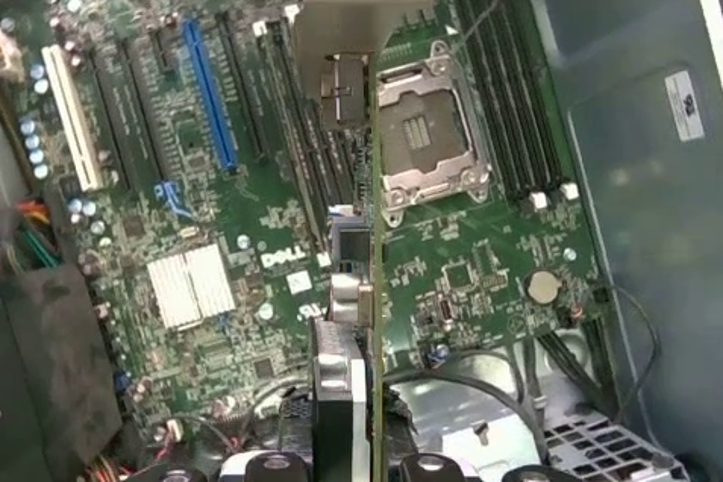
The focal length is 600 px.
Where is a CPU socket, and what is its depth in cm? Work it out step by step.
Position in the image: (434, 153)
Edge pixels: (400, 65), (440, 197)
Size in the image = sqrt((440 - 400)^2 + (197 - 65)^2) = 138 px
Actual size ≈ 8.4 cm
Depth = focal length * actual size / size in the image = 600 * 8.4 / 138 = 36.5 cm
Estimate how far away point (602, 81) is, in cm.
32.2
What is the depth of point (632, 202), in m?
0.324
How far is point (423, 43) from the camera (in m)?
0.367
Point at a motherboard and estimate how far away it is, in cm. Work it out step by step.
Position in the image: (196, 176)
Edge pixels: (43, 191), (543, 61)
Size in the image = sqrt((543 - 43)^2 + (191 - 61)^2) = 517 px
Actual size ≈ 31.2 cm
Depth = focal length * actual size / size in the image = 600 * 31.2 / 517 = 36.2 cm
